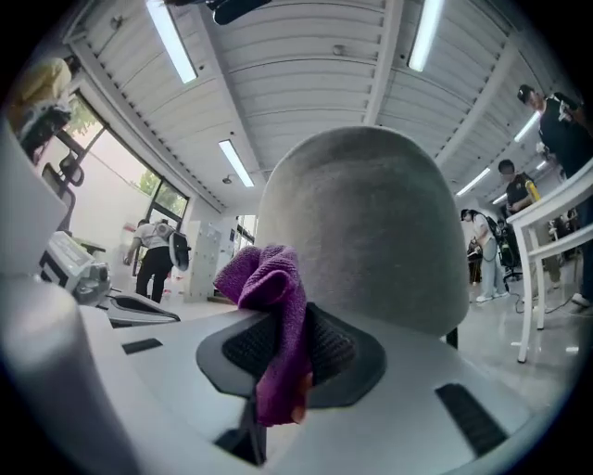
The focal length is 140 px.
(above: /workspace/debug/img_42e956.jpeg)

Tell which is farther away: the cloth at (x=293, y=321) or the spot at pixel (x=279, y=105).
spot at pixel (x=279, y=105)
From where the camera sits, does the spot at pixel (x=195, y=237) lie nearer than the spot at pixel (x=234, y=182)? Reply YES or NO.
YES
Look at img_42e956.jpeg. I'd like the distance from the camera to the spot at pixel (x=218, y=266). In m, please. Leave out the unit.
3.65
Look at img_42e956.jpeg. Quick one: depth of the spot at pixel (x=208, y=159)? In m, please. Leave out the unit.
2.54
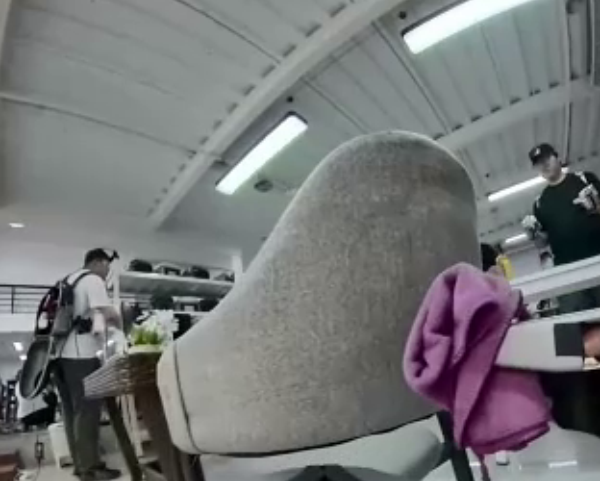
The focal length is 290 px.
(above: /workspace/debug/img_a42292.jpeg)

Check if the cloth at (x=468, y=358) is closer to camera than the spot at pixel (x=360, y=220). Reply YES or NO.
YES
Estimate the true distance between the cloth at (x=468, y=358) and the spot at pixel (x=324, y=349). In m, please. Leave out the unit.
0.11
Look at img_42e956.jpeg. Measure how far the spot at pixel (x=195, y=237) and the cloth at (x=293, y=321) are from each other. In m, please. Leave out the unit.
3.64
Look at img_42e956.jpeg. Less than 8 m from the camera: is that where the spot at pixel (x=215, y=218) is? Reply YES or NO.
YES
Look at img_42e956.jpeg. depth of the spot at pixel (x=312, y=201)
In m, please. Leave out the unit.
0.17
